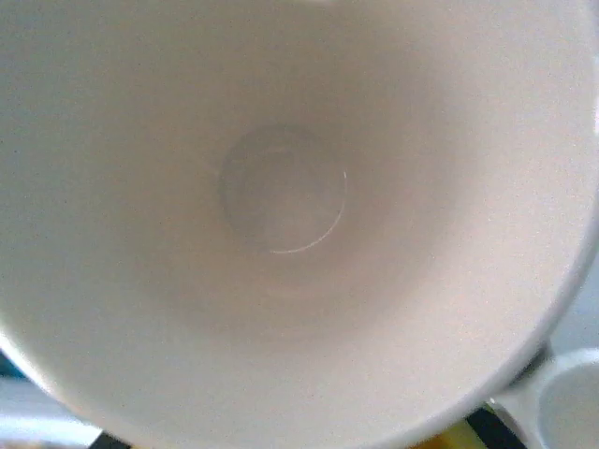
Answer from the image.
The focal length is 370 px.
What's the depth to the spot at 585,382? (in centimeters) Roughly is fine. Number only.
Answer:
24
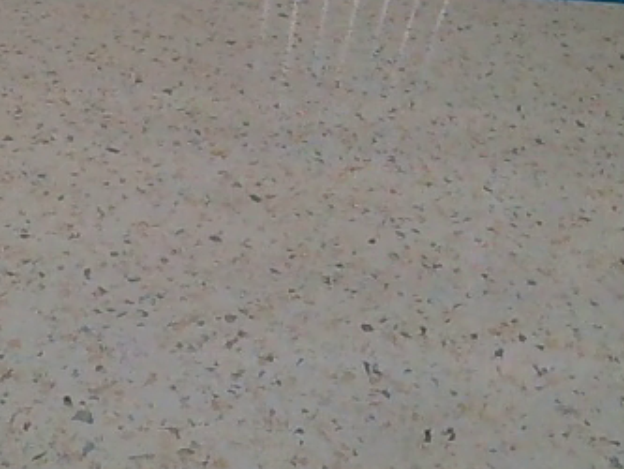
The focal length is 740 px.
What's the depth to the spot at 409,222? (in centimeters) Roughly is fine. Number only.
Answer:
27
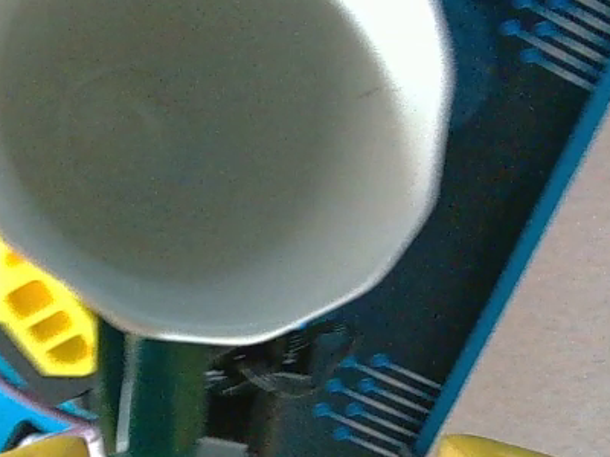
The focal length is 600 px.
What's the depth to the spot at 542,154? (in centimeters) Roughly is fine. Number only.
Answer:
78
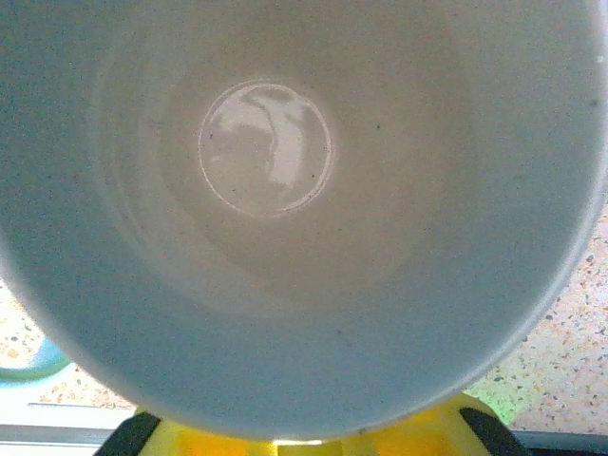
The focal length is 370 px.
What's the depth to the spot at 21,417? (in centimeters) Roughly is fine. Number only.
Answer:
16
